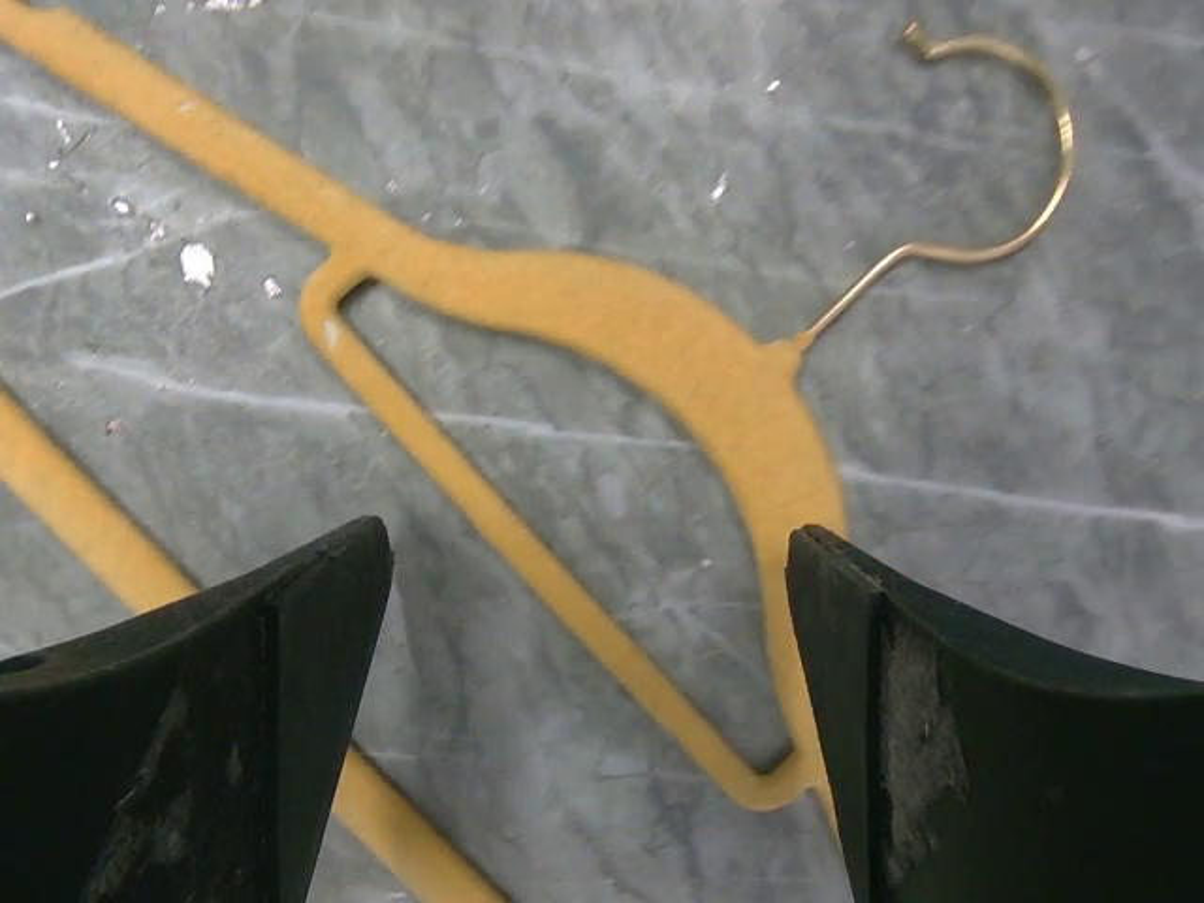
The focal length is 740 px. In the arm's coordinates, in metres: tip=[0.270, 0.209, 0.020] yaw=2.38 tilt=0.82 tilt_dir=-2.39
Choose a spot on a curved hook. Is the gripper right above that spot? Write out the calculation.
Curved hook: pixel (917, 42)
Going straight down, the gripper lands at: (598, 520)
Offset right in the image ≈ 0.068 m
Offset up in the image ≈ 0.103 m
Image right, in the arm's axes = (cos(yaw), sin(yaw)) = (cos(2.38), sin(2.38)) = (-0.724, 0.690)
Image up, in the arm's axes = (-sin(yaw), cos(yaw)) = (-0.690, -0.724)
Move = offset right · image right + offset up · image up = 0.068 · (-0.724, 0.690) + 0.103 · (-0.690, -0.724) = (-0.120, -0.028) m
Target = tip + move = (0.270, 0.209) + (-0.120, -0.028) = (0.150, 0.181) m
Distance to move = √((-0.120)² + (-0.028)²) = 0.123 m
Lined up (within 0.02 m)? 0.123 ≥ 0.02, so no
